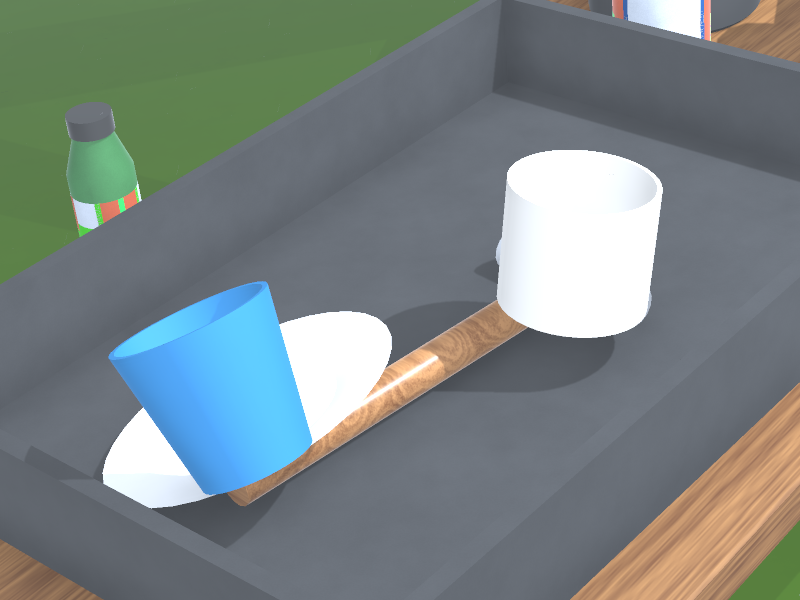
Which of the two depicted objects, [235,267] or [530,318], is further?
[235,267]

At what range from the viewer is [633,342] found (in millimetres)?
1146

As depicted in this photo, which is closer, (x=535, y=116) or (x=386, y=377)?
(x=386, y=377)

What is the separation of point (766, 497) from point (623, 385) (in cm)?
12.8

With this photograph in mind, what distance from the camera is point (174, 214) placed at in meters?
1.218

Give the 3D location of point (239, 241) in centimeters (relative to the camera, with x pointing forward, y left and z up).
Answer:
(127.4, 11.0, 4.0)

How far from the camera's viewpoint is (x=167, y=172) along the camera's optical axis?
273.0cm

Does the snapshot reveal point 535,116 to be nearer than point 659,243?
No

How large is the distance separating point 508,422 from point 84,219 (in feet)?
1.045

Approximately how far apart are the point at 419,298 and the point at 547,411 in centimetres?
15.2

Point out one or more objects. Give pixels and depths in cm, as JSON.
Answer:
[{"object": "mug", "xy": [574, 250], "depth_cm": 106.3}]

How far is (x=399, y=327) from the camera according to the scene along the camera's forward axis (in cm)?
118.5

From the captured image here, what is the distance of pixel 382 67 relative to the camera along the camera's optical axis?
1337 millimetres

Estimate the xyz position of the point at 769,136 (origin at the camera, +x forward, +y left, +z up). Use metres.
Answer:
(1.312, -0.260, 0.115)

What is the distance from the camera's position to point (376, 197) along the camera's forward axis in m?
1.327

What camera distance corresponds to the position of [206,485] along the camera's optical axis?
0.967 meters

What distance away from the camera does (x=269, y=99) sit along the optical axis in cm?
289.8

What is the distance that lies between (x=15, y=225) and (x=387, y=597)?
1.772 meters
